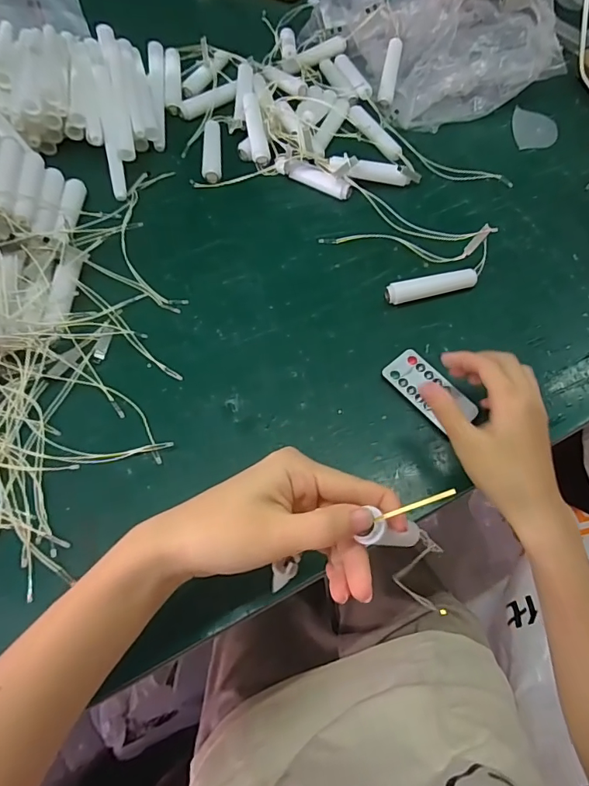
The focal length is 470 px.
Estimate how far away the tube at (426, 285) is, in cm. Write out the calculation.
Edges: (385, 296), (477, 275)
Real span parallel to the image plane ≈ 9.0 cm
Apparent span = √((477 − 385)² + (296 − 275)²) = 94 px
Distance = focal length × real span ÷ apparent span = 470 × 9.0 ÷ 94 = 45.0 cm
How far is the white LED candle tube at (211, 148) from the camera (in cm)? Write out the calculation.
Edges: (212, 119), (212, 184)
Real span parallel to the image plane ≈ 7.2 cm
Apparent span = 184 − 119 = 65 px
Distance = focal length × real span ÷ apparent span = 470 × 7.2 ÷ 65 = 52.1 cm
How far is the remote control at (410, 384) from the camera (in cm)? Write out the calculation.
Edges: (399, 355), (472, 421)
Real span parallel to the image plane ≈ 8.3 cm
Apparent span = √((472 − 399)² + (421 − 355)²) = 98 px
Distance = focal length × real span ÷ apparent span = 470 × 8.3 ÷ 98 = 39.8 cm
